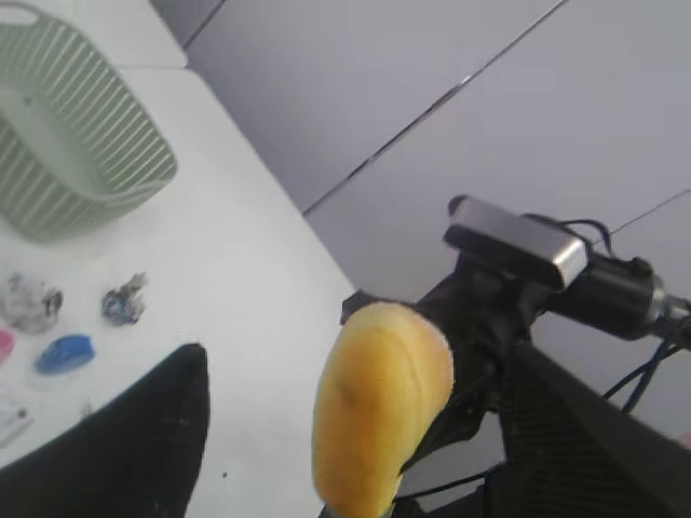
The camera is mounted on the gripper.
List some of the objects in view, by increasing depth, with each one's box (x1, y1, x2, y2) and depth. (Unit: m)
- pink object: [0, 329, 14, 365], 0.393 m
- white plastic wrapper: [0, 384, 33, 449], 0.402 m
- blue plastic object: [35, 335, 95, 376], 0.425 m
- crumpled grey object: [0, 274, 64, 333], 0.433 m
- crumpled grey object: [101, 273, 148, 326], 0.510 m
- green plastic basket: [0, 2, 177, 241], 0.599 m

